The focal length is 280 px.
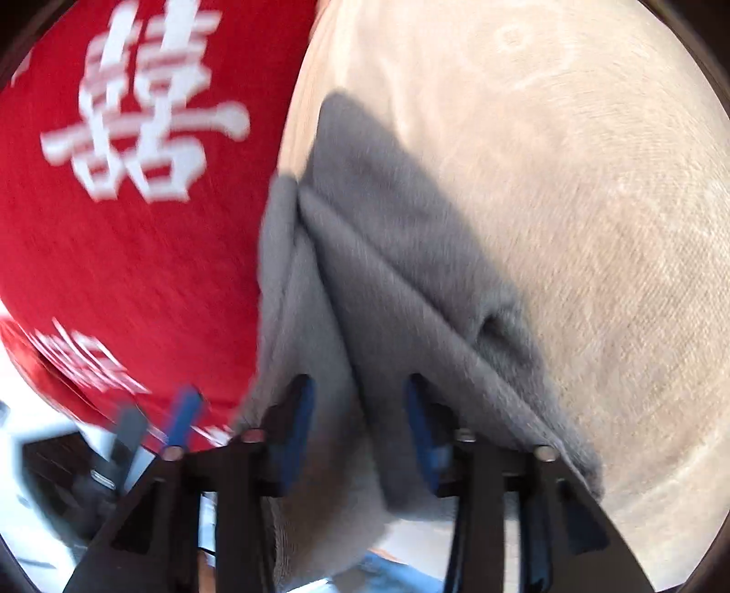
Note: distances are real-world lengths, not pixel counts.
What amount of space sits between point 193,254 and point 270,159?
0.387 ft

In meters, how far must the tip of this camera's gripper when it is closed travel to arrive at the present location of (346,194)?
0.094

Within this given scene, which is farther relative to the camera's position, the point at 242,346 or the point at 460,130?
the point at 242,346

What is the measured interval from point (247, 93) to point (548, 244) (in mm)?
214

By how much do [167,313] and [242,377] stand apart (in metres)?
0.214

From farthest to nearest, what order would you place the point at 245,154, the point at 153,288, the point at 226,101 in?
the point at 153,288
the point at 245,154
the point at 226,101

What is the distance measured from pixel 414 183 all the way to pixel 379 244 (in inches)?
1.27

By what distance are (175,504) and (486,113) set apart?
7.03 inches

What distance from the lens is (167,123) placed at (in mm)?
138

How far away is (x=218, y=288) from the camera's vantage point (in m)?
0.288

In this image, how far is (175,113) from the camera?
0.443 feet

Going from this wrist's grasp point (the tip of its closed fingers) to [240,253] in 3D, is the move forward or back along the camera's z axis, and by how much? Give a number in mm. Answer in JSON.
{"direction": "forward", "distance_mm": 143}

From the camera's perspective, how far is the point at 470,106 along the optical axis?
0.099 metres

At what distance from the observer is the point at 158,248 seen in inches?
8.66

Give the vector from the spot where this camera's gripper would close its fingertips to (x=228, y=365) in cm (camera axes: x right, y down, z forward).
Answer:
(-21.6, 5.6, 28.9)

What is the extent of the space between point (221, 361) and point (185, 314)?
13.0 centimetres

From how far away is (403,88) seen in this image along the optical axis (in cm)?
11.9

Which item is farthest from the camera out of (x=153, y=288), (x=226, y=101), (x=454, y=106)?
(x=153, y=288)

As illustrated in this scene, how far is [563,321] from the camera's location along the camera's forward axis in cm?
9.8

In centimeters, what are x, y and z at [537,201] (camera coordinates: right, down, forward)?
(7.3, -4.4, 9.4)

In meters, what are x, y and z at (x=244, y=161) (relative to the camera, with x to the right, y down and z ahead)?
(-0.096, -0.122, 0.197)

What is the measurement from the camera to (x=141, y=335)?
302 millimetres

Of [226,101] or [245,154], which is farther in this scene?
[245,154]

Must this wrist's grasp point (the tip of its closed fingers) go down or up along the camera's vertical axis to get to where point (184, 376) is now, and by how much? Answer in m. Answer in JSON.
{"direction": "down", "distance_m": 0.080}

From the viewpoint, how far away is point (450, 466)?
66 mm

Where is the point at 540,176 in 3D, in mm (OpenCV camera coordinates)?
(74, -54, 89)
